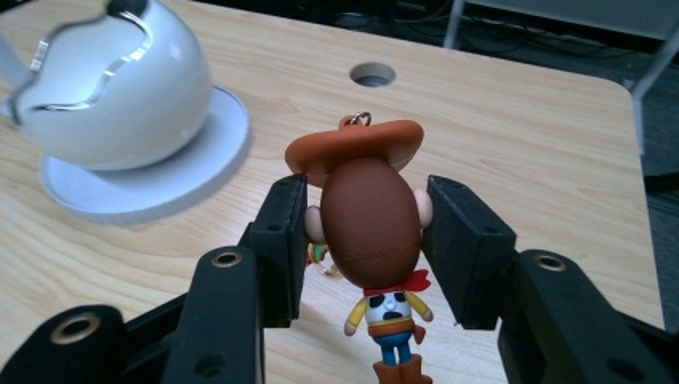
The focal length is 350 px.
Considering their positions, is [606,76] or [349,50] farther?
[606,76]

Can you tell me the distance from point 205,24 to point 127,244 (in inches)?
13.41

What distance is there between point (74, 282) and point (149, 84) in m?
0.140

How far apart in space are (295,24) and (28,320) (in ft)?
1.335

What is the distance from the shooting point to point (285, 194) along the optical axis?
0.090 m

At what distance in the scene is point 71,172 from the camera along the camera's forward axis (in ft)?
0.896

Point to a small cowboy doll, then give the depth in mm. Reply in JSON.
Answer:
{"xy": [369, 232], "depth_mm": 78}

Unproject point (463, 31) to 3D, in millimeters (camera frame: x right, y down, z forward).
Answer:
(639, -824, 1775)

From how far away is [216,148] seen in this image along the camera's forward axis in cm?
28.5

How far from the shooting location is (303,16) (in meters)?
1.599

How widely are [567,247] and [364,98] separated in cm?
21.7

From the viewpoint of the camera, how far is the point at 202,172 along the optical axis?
0.881ft

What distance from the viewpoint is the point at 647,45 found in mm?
1578

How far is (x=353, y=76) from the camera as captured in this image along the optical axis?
387mm

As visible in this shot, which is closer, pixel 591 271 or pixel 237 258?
pixel 237 258

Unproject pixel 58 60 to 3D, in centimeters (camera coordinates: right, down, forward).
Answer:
(-22.0, -10.3, 27.1)

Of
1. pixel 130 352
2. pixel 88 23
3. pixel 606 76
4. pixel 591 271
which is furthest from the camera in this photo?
pixel 606 76

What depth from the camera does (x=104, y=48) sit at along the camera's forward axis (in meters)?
0.290
